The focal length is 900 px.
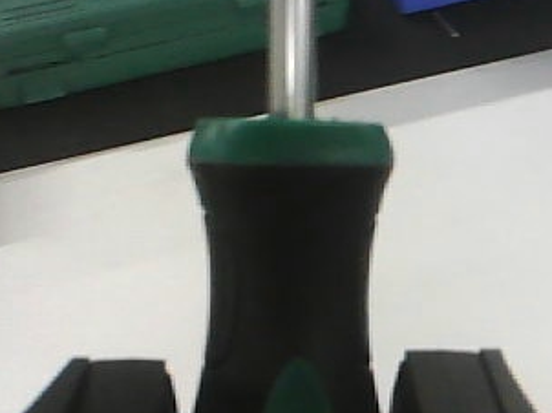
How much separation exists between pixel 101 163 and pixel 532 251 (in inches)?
14.82

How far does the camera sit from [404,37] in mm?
872

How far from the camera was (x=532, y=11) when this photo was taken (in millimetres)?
895

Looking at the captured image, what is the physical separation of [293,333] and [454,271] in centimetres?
58.2

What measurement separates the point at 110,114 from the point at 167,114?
5.1cm

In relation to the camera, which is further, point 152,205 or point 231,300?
point 152,205

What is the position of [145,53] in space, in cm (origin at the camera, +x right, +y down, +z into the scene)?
(-11.7, -13.8, 81.2)

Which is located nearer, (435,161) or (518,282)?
(518,282)

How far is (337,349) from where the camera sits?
10.5 cm

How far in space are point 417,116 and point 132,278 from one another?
0.30 m

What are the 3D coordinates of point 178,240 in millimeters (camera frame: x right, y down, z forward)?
(-77, 27, 719)

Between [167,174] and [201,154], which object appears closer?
[201,154]

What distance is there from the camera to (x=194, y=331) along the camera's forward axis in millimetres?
644

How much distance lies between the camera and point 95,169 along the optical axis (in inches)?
31.43

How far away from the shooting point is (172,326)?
65.2 centimetres

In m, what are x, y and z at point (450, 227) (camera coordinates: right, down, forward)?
(0.137, 0.016, 0.706)

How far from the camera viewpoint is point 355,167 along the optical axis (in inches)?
4.02

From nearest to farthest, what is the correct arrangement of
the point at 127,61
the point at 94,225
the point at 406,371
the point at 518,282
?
1. the point at 406,371
2. the point at 518,282
3. the point at 94,225
4. the point at 127,61

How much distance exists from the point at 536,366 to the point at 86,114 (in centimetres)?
45.1

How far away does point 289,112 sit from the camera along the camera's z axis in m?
0.22

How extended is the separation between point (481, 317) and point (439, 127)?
0.743 feet

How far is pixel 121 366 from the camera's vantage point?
0.12 metres

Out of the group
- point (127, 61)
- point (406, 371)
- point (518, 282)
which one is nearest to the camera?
point (406, 371)
